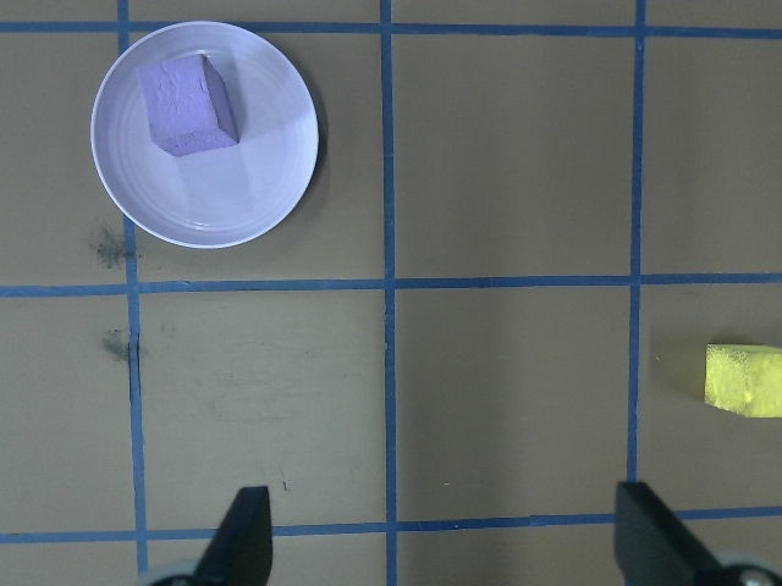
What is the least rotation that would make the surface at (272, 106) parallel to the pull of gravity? 82 deg.
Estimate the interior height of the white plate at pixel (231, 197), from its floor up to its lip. 22 mm.
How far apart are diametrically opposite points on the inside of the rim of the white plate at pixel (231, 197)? 185 mm.
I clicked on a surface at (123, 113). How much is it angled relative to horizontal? 29 deg.
